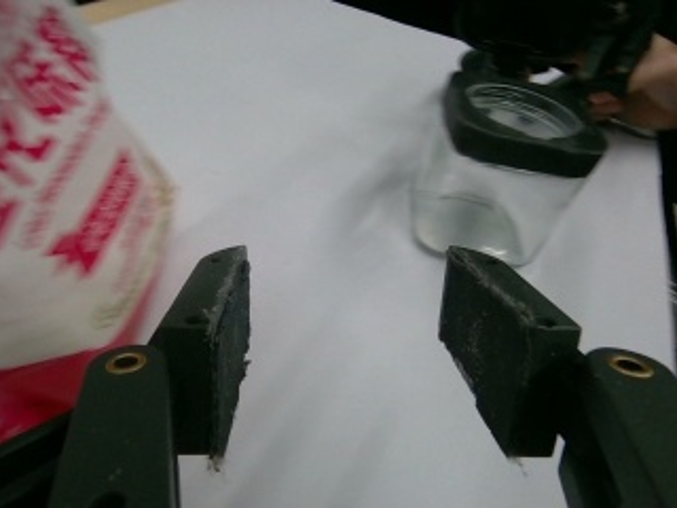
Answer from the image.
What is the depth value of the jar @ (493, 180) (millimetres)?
231 millimetres
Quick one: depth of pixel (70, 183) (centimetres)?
12.7 centimetres
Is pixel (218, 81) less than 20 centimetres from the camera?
no
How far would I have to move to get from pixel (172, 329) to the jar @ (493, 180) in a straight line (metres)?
0.196 metres
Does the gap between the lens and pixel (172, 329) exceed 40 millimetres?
yes
